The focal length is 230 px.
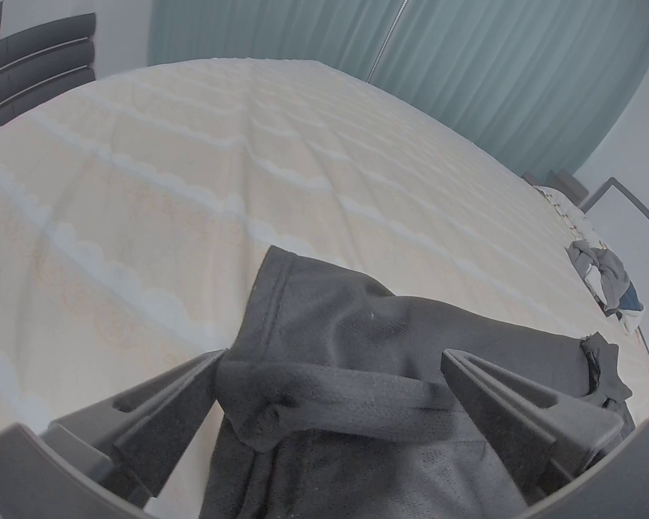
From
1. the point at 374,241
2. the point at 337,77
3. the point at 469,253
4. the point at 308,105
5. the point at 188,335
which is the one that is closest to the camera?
the point at 188,335

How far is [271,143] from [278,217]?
0.112m

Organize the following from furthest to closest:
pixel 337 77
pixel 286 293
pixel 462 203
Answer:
pixel 337 77
pixel 462 203
pixel 286 293

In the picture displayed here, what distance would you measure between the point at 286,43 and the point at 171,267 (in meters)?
1.550

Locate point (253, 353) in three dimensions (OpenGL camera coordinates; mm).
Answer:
(-31, -41, -94)

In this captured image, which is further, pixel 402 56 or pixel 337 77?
pixel 402 56

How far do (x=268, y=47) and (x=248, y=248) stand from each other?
5.157 ft

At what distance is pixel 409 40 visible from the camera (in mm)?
872

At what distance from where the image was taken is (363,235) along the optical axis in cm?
17.8

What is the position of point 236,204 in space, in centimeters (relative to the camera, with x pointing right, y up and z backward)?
(-6.1, 3.7, -15.0)

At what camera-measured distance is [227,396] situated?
0.266 feet

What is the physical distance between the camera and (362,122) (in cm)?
38.3

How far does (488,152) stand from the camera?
1217 millimetres

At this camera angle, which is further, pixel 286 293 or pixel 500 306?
pixel 500 306

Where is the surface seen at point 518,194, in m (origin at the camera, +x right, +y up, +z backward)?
(0.677, 0.218, -0.621)

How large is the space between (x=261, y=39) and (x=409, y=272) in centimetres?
161.8

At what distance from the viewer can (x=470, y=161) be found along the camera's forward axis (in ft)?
1.881

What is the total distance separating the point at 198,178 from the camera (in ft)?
0.507

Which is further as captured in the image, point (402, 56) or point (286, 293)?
point (402, 56)

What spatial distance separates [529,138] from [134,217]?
1.913 metres

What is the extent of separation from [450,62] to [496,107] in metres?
0.405

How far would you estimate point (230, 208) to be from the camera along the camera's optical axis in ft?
0.480

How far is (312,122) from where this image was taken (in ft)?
0.970
